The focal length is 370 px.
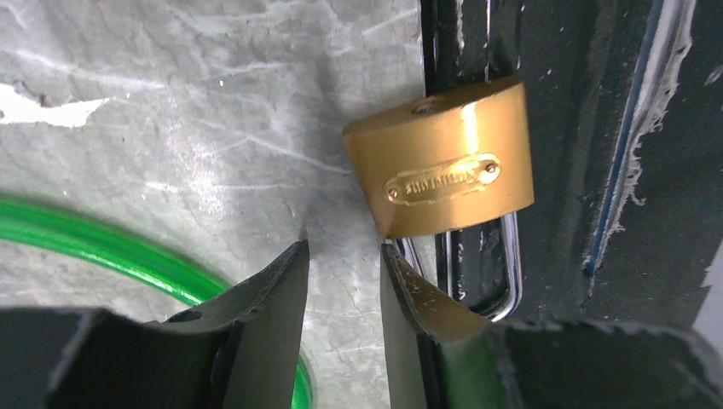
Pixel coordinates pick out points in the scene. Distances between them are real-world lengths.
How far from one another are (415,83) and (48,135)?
0.121m

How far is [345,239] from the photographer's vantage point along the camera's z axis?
15.1 centimetres

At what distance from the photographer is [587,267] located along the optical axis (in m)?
0.166

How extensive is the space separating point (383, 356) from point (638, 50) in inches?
6.70

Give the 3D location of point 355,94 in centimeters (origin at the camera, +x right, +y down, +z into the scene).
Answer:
(-0.2, -3.7, 12.0)

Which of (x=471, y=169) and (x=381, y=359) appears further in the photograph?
(x=381, y=359)

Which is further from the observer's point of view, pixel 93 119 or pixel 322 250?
pixel 322 250

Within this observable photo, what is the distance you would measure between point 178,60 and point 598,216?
16.6cm

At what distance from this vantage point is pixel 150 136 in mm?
122

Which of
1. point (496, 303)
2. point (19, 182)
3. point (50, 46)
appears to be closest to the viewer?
point (50, 46)

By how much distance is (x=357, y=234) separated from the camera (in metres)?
0.151

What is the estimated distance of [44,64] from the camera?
10.8 cm

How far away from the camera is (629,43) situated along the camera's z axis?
0.116 meters

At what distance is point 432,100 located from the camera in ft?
0.386

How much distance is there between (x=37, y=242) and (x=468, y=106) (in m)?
0.153

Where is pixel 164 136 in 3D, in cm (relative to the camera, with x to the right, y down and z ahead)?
(-6.6, -2.3, 12.3)

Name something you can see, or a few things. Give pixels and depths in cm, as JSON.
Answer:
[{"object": "brass padlock", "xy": [443, 166], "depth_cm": 11.5}, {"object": "black base rail", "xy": [656, 128], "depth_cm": 13.1}]

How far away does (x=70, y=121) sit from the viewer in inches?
4.61
